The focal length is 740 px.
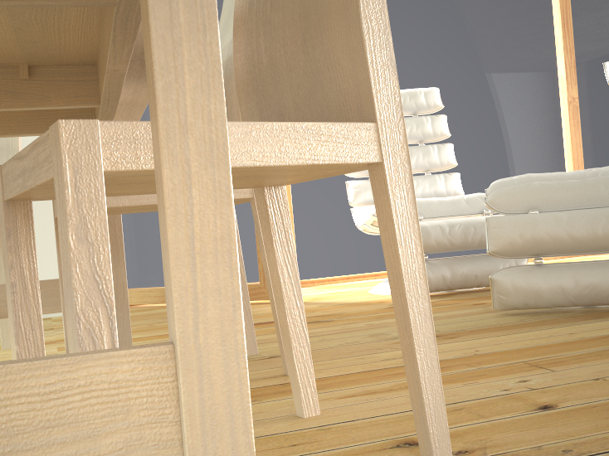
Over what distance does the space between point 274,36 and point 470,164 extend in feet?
11.0

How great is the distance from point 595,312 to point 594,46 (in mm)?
2968

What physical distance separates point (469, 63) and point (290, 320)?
11.3 ft

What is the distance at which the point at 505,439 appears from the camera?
40.7 inches

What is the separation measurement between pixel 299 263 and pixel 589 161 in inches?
77.5

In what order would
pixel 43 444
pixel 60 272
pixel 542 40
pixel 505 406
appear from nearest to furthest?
1. pixel 43 444
2. pixel 505 406
3. pixel 60 272
4. pixel 542 40

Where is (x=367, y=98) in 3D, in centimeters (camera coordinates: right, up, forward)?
(8, 16, 92)

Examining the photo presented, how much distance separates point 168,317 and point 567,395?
2.88 ft

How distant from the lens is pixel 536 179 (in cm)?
247

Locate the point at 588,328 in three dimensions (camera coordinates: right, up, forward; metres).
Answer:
(0.72, -0.25, 1.90)

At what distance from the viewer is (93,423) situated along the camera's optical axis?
0.55 m

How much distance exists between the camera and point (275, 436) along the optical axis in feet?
3.69

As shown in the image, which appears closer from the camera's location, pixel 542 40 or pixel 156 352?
pixel 156 352

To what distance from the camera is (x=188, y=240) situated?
56 cm

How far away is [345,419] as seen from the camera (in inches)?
47.1

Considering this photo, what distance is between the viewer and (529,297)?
2.20 meters

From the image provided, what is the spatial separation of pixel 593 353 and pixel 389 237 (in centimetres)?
85

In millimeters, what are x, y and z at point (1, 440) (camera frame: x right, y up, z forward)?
(-225, -158, 531)

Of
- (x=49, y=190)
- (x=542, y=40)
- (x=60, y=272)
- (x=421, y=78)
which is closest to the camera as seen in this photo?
(x=49, y=190)

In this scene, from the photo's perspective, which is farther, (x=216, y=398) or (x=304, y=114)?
(x=304, y=114)

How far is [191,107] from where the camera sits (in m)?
0.56

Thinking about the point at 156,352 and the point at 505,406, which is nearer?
the point at 156,352

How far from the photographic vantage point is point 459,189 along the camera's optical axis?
357 cm
